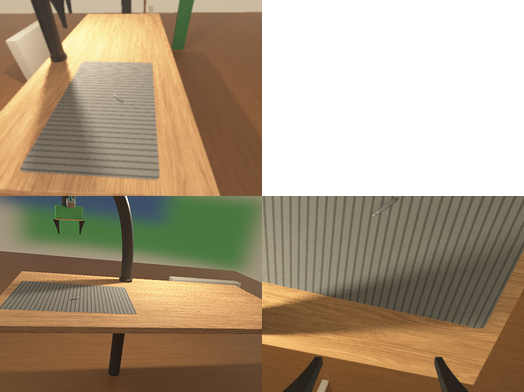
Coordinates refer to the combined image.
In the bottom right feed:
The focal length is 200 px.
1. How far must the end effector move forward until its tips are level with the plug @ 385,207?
28.8 cm.
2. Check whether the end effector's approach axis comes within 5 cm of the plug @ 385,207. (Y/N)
N.
